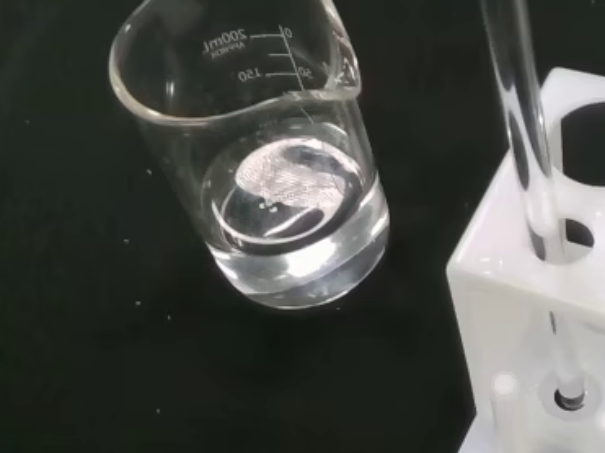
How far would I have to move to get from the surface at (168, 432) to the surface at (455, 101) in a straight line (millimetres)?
167
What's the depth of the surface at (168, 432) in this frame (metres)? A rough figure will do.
0.33
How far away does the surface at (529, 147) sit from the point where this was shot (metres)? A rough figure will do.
0.21
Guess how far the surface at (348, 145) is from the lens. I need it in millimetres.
308
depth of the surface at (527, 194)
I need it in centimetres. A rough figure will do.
22
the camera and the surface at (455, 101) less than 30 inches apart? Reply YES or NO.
YES
